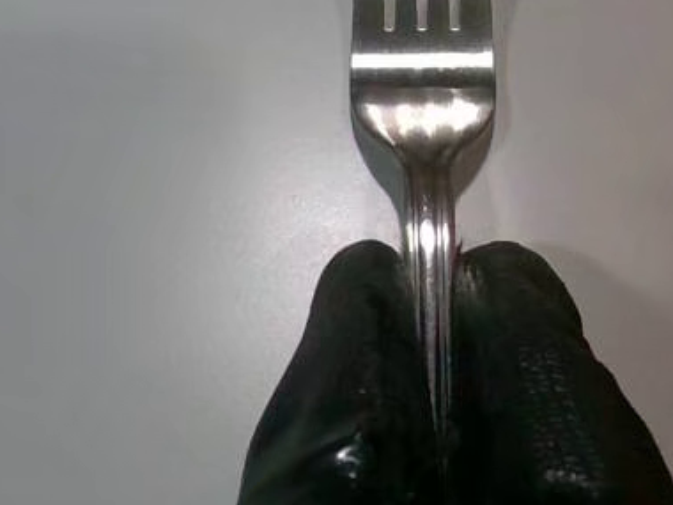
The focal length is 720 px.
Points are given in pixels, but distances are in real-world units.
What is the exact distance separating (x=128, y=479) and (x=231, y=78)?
0.215ft

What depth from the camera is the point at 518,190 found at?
11.4 centimetres

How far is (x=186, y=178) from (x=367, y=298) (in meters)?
0.049

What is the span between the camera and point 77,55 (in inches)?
5.04

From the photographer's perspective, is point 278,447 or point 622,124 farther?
point 622,124

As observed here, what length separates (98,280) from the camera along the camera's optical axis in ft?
0.375

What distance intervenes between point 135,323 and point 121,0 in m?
0.060

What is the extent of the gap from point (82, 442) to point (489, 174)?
0.239 feet

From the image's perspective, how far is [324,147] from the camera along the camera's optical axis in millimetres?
120

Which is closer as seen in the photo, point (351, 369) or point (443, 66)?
point (351, 369)

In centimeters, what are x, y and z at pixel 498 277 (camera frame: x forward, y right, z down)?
(8.6, 1.9, 0.3)

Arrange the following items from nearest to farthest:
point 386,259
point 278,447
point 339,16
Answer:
point 278,447 → point 386,259 → point 339,16

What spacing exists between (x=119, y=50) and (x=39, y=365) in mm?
55

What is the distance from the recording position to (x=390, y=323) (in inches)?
3.05

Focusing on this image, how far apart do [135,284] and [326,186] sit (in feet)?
0.110

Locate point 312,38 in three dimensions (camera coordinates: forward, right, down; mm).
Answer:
(127, -4, -38)

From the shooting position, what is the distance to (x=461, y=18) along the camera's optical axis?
0.107 meters

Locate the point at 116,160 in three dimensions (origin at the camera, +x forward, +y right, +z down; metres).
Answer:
(0.121, -0.036, -0.015)

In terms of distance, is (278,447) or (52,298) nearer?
(278,447)

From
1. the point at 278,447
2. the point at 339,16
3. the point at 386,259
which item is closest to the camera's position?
the point at 278,447

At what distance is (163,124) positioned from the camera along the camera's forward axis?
0.401ft

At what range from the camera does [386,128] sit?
0.105m

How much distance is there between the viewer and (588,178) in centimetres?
11.3
